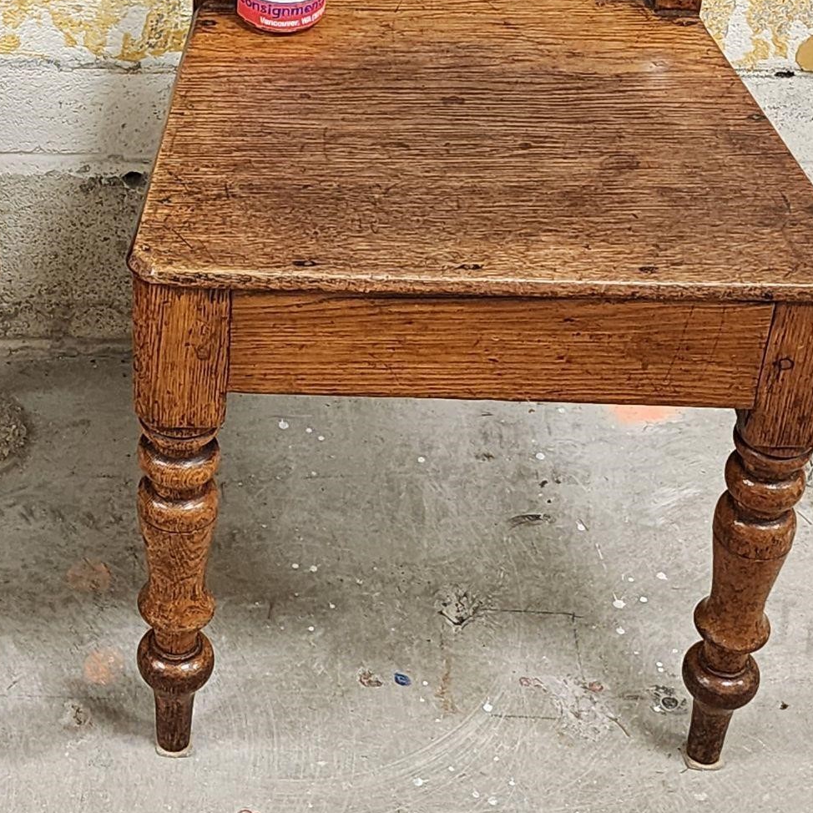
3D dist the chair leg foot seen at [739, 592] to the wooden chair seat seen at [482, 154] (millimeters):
319
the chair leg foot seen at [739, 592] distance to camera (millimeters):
1656
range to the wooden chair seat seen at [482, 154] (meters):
1.636
